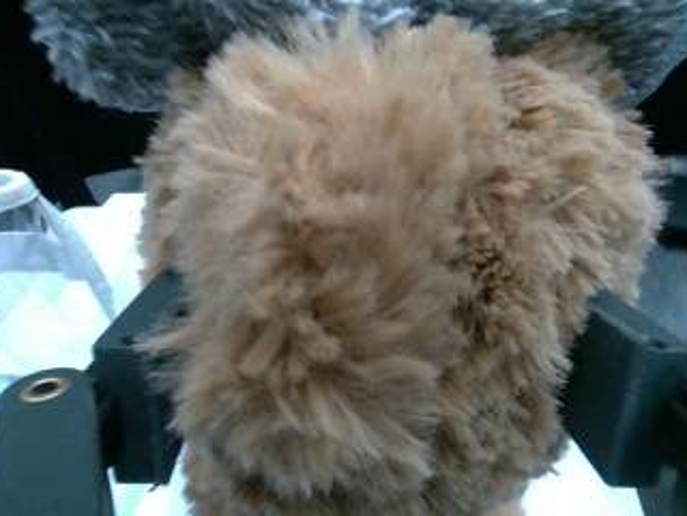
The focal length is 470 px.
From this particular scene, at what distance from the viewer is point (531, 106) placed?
7.6 centimetres

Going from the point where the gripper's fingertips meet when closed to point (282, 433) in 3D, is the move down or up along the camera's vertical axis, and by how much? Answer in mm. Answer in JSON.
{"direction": "down", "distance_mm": 17}

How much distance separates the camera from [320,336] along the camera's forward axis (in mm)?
63

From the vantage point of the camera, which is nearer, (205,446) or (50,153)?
(205,446)

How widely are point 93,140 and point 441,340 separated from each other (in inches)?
73.11

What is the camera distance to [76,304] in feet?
1.38

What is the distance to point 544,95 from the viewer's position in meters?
0.08

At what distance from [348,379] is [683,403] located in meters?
0.05

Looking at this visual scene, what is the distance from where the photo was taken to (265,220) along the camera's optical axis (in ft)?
0.21

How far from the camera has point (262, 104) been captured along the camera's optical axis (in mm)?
67

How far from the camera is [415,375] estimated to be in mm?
67

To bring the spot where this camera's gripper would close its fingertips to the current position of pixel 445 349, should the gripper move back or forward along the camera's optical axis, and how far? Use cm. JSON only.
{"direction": "back", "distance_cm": 4.3}

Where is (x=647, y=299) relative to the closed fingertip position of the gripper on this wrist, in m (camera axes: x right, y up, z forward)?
(0.751, -0.097, 1.072)

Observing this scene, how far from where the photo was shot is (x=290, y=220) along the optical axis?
0.06 metres

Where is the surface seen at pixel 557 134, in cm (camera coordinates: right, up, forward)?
(3.4, 2.0, 7.6)

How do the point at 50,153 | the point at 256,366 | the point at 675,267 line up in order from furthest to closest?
the point at 50,153 → the point at 675,267 → the point at 256,366

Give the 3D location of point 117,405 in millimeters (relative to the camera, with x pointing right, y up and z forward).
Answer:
(-34, -22, 68)

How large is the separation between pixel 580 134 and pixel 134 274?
0.44m

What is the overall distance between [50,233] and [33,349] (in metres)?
0.22

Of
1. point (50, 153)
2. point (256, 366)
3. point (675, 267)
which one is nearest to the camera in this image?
point (256, 366)

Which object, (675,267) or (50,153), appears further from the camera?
(50,153)

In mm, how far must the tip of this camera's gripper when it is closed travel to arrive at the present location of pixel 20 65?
1719

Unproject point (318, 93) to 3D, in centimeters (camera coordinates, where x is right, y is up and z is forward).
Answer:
(-0.4, 2.4, 6.7)

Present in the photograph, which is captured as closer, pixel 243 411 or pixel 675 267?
pixel 243 411

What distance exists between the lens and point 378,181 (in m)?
0.06

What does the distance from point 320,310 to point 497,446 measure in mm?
40
